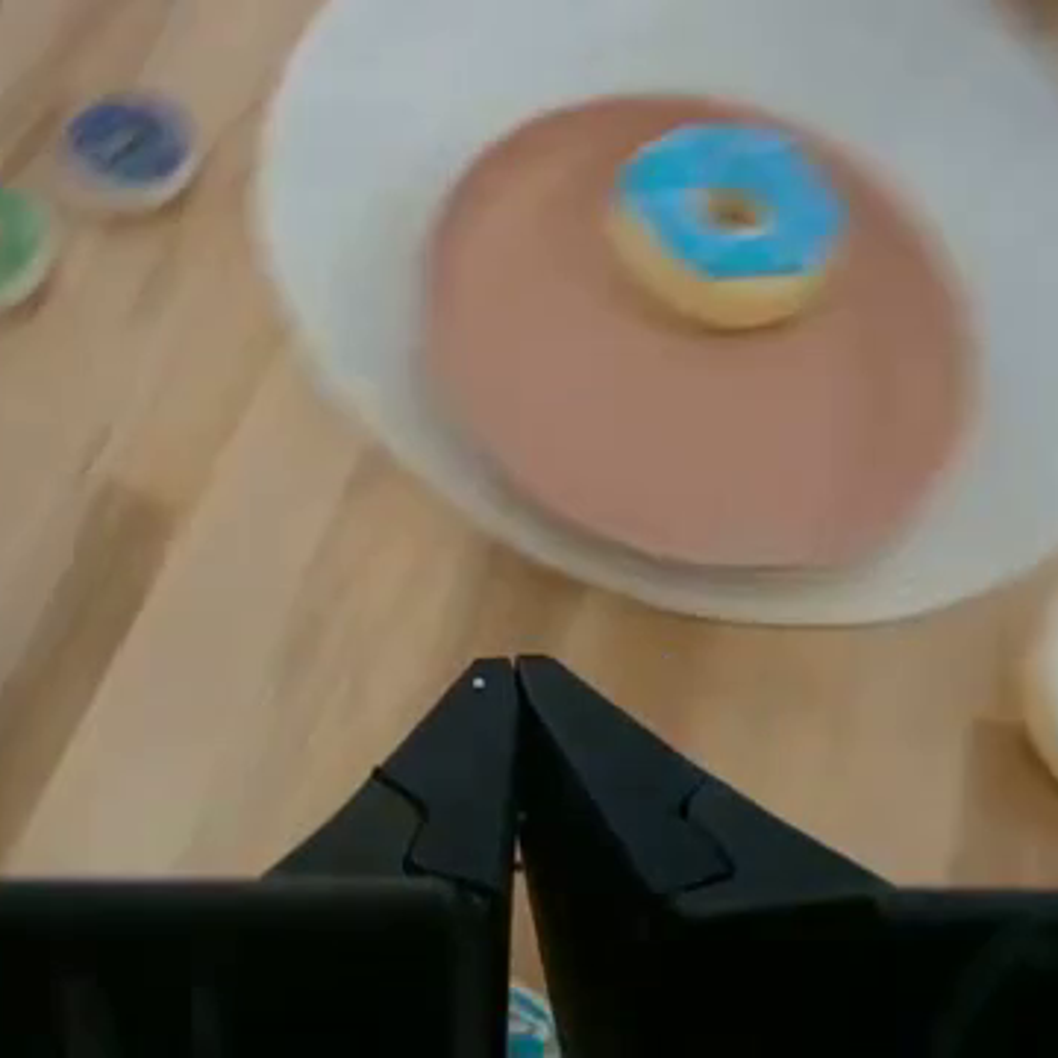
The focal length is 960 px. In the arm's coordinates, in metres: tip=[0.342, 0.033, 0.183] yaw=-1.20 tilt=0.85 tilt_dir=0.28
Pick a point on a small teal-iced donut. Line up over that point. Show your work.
Small teal-iced donut: at (730, 207)
Going straight down, the gripper lands at: (408, 909)
Gap right in the picture ≈ 0.110 m
Gap up in the picture ≈ 0.232 m
Picture right, in the arm's axes = (cos(yaw), sin(yaw)) = (cos(-1.20), sin(-1.20)) = (0.362, -0.932)
Picture up, in the arm's axes = (-sin(yaw), cos(yaw)) = (0.932, 0.362)
Move = gap right × picture right + gap up × picture up = 0.110 × (0.362, -0.932) + 0.232 × (0.932, 0.362) = (0.256, -0.019) m
Goal = tip + move = (0.342, 0.033) + (0.256, -0.019) = (0.598, 0.014) m
Distance to move = √(0.256² + (-0.019)²) = 0.257 m
Lined up before the move (within 0.02 m)? 0.257 ≥ 0.02, so no
